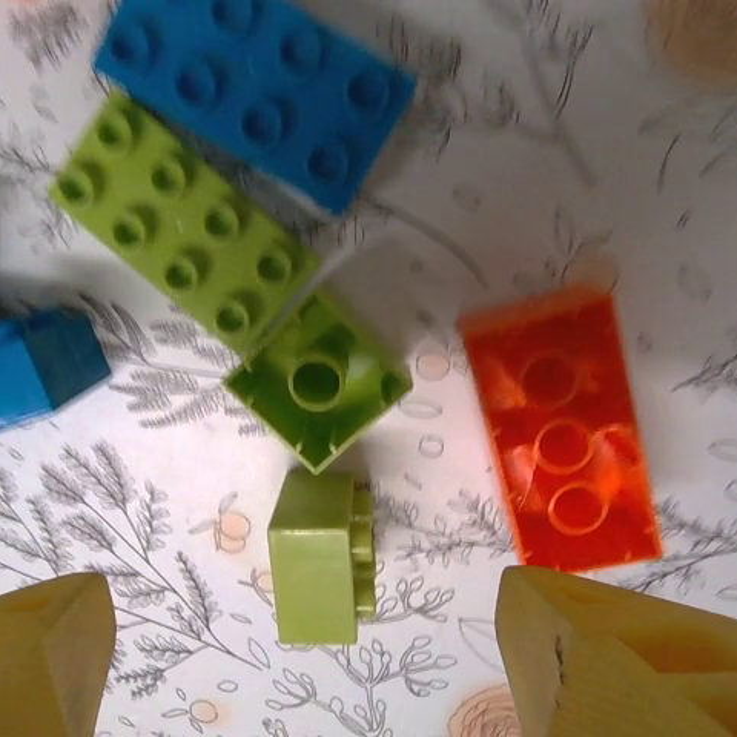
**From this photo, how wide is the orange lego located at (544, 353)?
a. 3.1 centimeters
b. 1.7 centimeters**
a

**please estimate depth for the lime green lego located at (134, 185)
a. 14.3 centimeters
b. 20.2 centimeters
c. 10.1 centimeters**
a

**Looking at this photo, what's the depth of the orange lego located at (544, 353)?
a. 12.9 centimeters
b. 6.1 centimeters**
a

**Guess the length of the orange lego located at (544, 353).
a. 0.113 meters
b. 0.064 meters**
b

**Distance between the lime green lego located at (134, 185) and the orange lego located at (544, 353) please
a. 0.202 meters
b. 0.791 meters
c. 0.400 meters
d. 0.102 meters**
d

